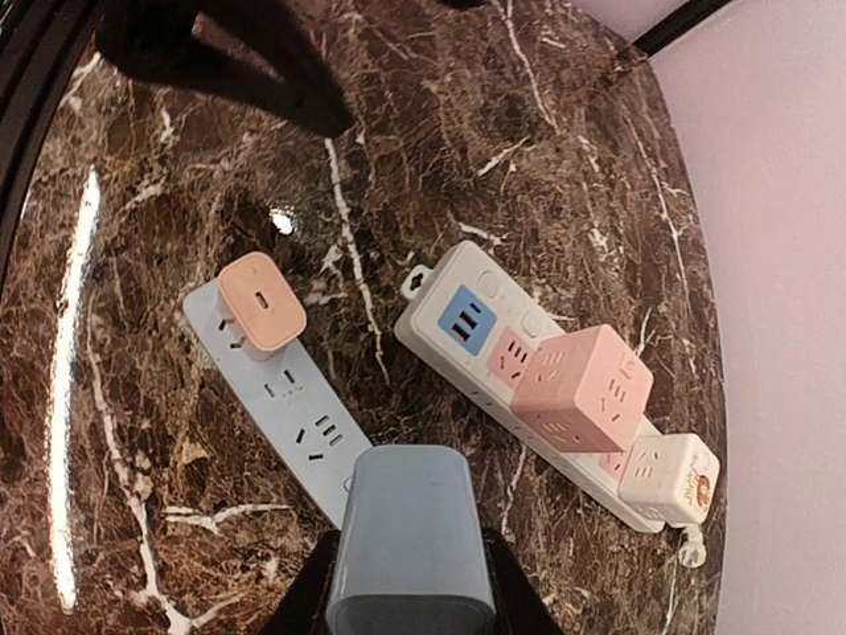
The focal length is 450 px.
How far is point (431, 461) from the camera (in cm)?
9.1
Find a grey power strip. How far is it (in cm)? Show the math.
Position in the image: (283, 390)
Edge pixels: (253, 418), (319, 371)
Size in pixels = sqrt((319 - 253)^2 + (418 - 371)^2) = 81 px
Real size: about 4.2 cm
Distance from the camera = focal length * real size / size in pixels = 450 * 4.2 / 81 = 23.3 cm
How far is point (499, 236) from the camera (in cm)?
34.7
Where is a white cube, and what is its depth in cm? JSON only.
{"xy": [670, 472], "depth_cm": 27.5}
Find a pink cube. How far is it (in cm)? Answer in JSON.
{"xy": [583, 390], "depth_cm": 23.5}
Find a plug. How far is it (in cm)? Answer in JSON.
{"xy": [262, 311], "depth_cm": 18.7}
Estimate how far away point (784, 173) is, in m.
0.430
